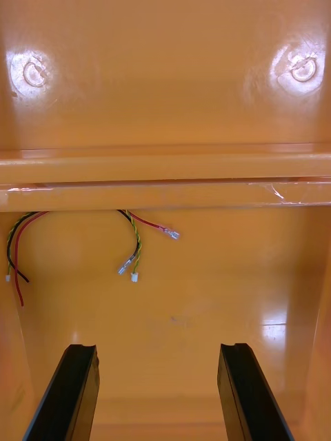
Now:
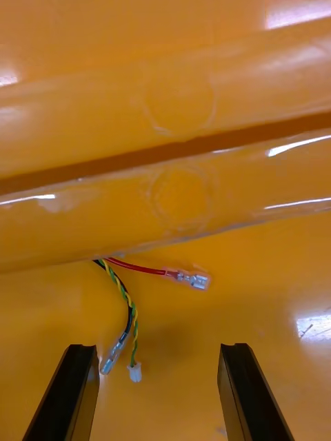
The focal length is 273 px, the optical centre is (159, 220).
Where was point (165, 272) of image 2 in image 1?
[159, 227]
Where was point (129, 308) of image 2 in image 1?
[138, 243]
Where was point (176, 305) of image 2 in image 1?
[161, 245]
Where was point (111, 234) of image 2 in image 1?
[148, 201]
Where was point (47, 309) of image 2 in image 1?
[96, 236]
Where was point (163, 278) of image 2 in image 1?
[157, 229]
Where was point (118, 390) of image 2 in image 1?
[123, 286]
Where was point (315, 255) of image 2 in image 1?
[234, 231]
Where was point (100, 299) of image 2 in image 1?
[123, 235]
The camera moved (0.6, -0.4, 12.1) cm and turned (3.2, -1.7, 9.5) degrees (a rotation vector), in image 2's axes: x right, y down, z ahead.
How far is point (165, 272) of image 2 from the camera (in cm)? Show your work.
Match in image 1: (159, 227)
Lens distortion: small
Without the rotation = (159, 227) rotated by (-3.2, 1.7, -9.5) degrees = (170, 241)
Shift in y = 241 − 272 = -31 px
Pixels from centre = 241 − 220 = 21 px
Depth = (focal length × move down − pixels from centre × move ahead) / shift = (273 × (-0.4) − 21 × 12.1) / (-31) = (-109.2 − 254.1) / (-31) = -363.3 / (-31) = 11.7 cm
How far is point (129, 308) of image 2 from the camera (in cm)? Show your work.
Match in image 1: (138, 243)
Lens distortion: small
Without the rotation = (138, 243) rotated by (-3.2, 1.7, -9.5) degrees = (151, 261)
Shift in y = 261 − 308 = -47 px
Pixels from centre = 261 − 220 = 41 px
Depth = (focal length × move down − pixels from centre × move ahead) / shift = (273 × (-0.4) − 41 × 12.1) / (-47) = (-109.2 − 496.1) / (-47) = -605.3 / (-47) = 12.9 cm
